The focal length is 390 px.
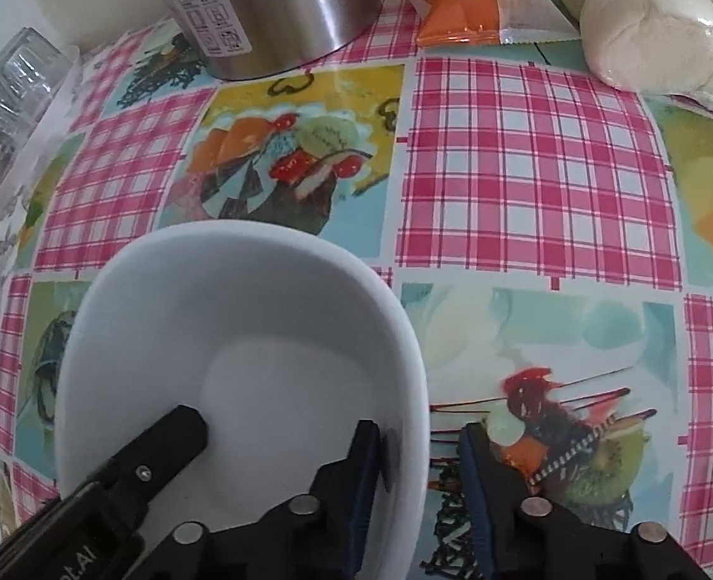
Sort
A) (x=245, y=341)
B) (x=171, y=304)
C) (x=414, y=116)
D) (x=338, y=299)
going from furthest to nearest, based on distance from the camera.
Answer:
(x=414, y=116), (x=245, y=341), (x=171, y=304), (x=338, y=299)

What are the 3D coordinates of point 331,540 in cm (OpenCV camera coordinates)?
(-0.7, 4.8, 6.5)

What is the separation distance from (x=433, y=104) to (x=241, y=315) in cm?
12.8

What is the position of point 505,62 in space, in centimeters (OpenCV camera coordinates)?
(7.3, -12.4, 16.9)

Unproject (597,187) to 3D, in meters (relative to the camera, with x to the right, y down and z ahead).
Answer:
(0.100, -0.047, 0.138)

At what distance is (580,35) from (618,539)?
226 millimetres

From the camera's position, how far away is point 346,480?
82mm

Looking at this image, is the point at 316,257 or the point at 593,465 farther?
the point at 593,465

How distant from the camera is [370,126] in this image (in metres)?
0.170

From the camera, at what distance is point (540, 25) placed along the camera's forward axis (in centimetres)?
15.5

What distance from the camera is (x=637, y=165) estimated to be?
13.7 cm

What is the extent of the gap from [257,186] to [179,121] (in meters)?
0.091

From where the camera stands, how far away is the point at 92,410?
0.099 metres

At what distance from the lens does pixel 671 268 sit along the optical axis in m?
0.121

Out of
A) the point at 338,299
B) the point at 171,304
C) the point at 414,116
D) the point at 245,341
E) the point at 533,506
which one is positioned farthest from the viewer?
the point at 414,116

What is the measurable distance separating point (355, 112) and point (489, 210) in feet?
0.272

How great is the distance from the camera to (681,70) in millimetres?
120

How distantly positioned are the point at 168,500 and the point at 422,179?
162mm

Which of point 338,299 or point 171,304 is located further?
point 171,304

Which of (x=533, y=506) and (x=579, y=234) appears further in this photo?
(x=579, y=234)

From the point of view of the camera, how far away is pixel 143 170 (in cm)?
19.6

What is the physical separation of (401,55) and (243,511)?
231mm

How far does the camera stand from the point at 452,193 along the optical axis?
0.150 m
